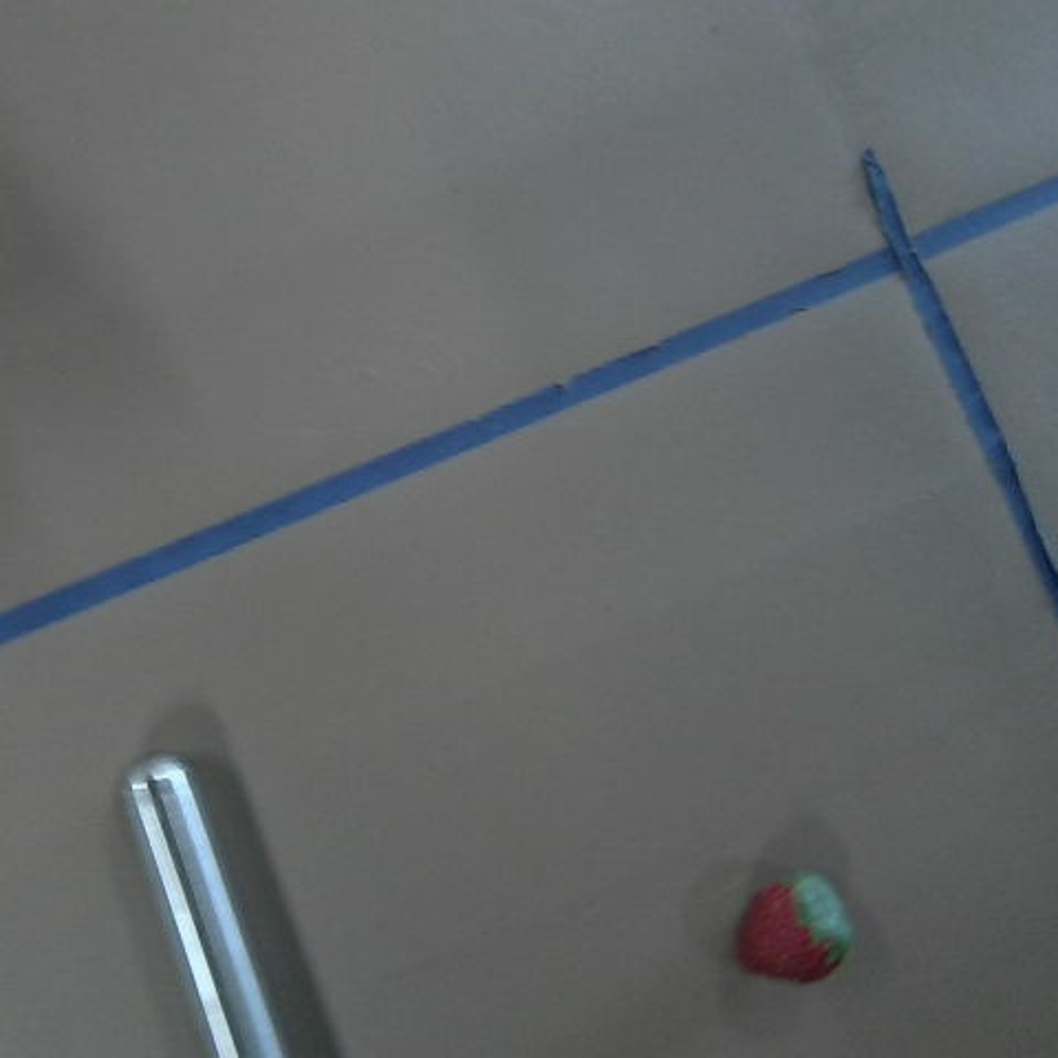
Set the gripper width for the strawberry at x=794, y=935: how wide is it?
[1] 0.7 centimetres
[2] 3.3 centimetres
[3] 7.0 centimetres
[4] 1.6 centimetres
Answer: [2]
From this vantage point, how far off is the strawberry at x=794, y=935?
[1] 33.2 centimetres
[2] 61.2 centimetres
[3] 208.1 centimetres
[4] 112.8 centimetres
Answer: [1]
